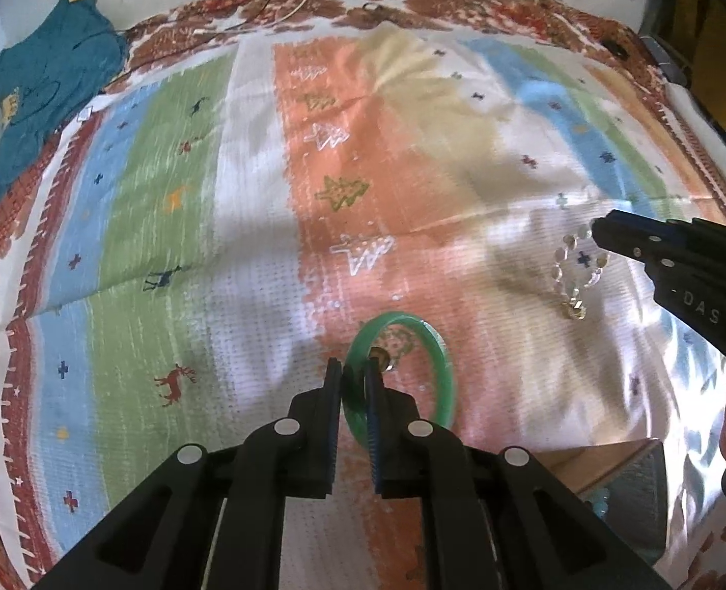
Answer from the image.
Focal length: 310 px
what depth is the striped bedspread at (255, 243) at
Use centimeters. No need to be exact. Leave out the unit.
22
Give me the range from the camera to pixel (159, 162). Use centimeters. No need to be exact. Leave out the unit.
25
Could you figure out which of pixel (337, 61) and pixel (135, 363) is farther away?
pixel (337, 61)
